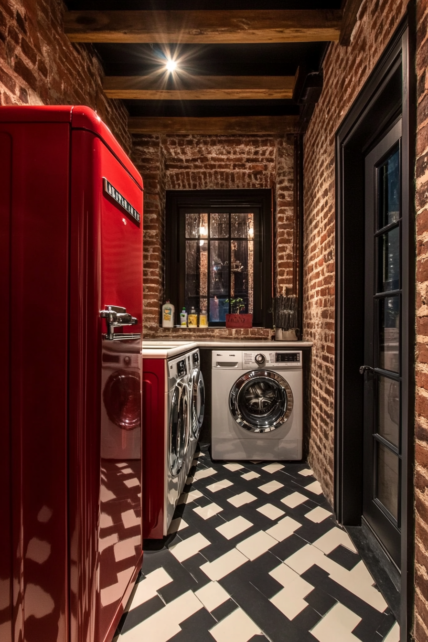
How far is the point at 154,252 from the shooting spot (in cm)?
330

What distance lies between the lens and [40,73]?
1.62 m

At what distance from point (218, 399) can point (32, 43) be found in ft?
8.36

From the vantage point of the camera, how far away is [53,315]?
2.93ft

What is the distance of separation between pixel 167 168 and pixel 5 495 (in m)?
3.40

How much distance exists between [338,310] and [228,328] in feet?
5.20

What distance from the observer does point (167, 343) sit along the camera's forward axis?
100 inches

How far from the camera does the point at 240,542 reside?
5.58 feet

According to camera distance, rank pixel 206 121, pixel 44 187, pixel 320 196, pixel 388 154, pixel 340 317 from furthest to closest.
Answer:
1. pixel 206 121
2. pixel 320 196
3. pixel 340 317
4. pixel 388 154
5. pixel 44 187

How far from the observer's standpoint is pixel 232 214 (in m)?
3.61

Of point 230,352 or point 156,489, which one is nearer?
point 156,489

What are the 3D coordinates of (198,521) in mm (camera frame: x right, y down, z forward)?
(-93, 1207, 1879)

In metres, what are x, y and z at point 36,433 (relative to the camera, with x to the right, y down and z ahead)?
(-0.51, 0.32, 0.90)

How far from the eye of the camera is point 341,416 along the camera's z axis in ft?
6.16

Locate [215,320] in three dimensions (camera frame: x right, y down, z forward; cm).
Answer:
(1, 0, 360)

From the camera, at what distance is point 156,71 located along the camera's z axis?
246 centimetres

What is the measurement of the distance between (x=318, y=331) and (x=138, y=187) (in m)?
1.74

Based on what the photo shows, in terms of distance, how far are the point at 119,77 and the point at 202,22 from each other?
0.88m

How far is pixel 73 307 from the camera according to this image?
35.1 inches

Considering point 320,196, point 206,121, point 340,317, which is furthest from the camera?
point 206,121

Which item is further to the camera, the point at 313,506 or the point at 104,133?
the point at 313,506

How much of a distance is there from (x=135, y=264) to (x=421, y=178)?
106 cm

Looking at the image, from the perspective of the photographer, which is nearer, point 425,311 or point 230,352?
point 425,311
